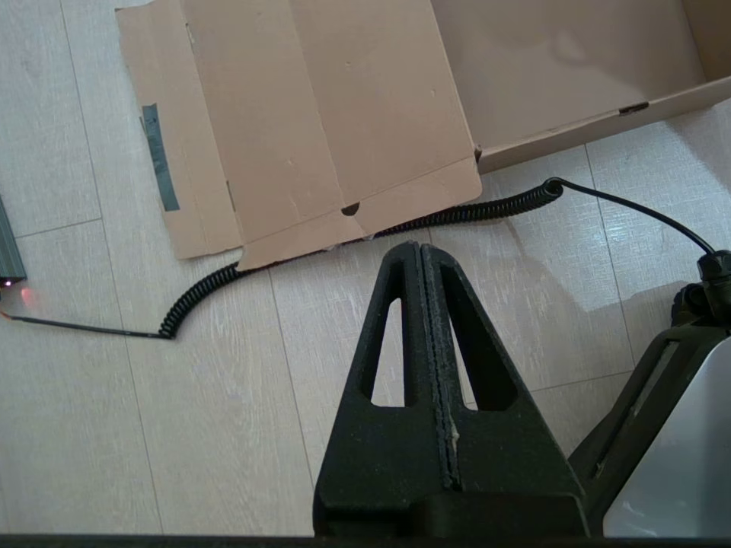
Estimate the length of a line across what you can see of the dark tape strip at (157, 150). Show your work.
Actual size ≈ 14.8 cm
Endpoints: (147, 105), (171, 210)
Size in pixels = √((171 − 147)² + (210 − 105)²) = 108 px
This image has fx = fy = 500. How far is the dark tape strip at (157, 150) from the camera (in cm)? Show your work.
Depth = focal length × actual size / size in pixels = 500 × 14.8 / 108 = 68.5 cm
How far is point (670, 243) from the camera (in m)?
0.603
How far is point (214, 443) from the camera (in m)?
0.660
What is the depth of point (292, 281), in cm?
65.1
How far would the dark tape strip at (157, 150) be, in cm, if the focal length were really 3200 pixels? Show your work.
Depth = focal length × actual size / size in pixels = 3200 × 14.8 / 108 = 438.5 cm
